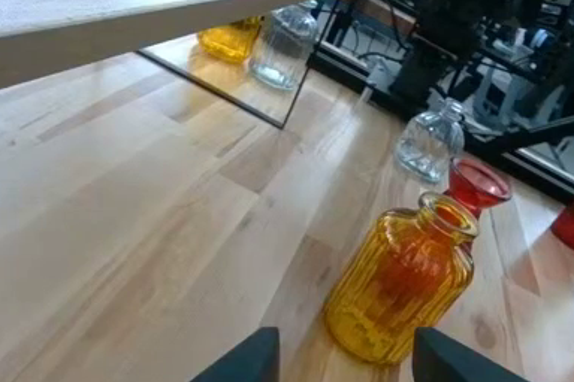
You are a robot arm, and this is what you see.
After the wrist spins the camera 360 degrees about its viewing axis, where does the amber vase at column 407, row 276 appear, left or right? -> Right
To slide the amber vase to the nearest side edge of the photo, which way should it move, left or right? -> Right
